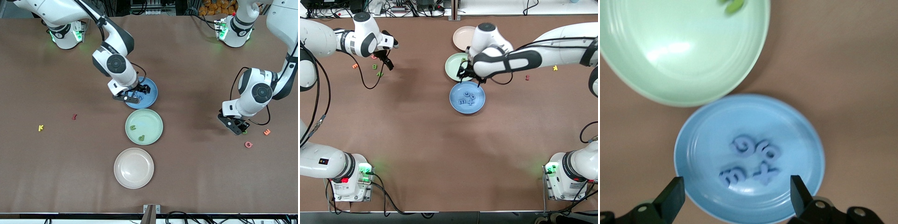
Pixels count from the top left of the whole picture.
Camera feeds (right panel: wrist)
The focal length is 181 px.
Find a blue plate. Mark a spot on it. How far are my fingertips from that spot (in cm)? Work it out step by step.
Where the fingertips would meet: at (738, 178), depth ~ 16.4 cm
Blue plate: at (693, 140), depth ~ 24.9 cm
Forward = object depth - fingertip depth = 24.9 - 16.4 = 8.5 cm
Right of the fingertips ~ -6.8 cm
Down from the fingertips ~ -2.2 cm
Total distance = sqrt(forward**2 + right**2 + down**2) = sqrt(8.5**2 + (-6.8)**2 + (-2.2)**2) = 11.1 cm
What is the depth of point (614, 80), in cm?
24.6
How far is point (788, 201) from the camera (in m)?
0.263
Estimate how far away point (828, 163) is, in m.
0.258
